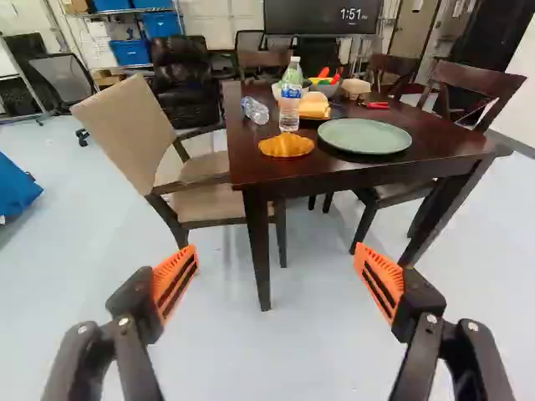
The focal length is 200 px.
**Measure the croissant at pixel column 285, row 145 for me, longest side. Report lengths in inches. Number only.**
5.5

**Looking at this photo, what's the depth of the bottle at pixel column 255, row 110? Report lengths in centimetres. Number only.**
65.7

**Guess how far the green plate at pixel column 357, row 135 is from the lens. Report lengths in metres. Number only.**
0.590

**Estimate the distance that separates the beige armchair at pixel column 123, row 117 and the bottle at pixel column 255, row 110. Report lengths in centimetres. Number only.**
39.8

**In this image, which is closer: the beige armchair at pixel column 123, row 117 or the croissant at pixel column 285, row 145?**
croissant

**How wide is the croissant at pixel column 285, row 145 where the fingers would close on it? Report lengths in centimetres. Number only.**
6.0

